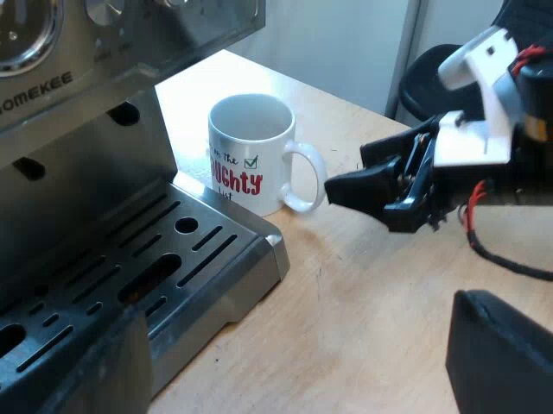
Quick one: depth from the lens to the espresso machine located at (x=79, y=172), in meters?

0.385 meters

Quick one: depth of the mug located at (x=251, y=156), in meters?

0.462 meters

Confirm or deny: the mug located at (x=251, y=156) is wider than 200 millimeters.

No

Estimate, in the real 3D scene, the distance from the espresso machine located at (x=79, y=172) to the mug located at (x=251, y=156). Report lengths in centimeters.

14.5 centimeters

